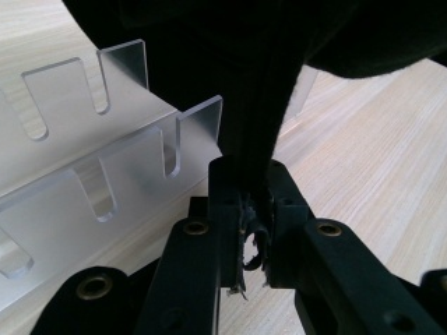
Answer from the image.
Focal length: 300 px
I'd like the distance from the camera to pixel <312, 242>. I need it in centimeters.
6.9 cm
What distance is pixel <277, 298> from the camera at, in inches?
6.2 in
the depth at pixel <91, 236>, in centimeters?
13.8 cm
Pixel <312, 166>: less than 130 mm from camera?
no
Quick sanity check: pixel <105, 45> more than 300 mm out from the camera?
no
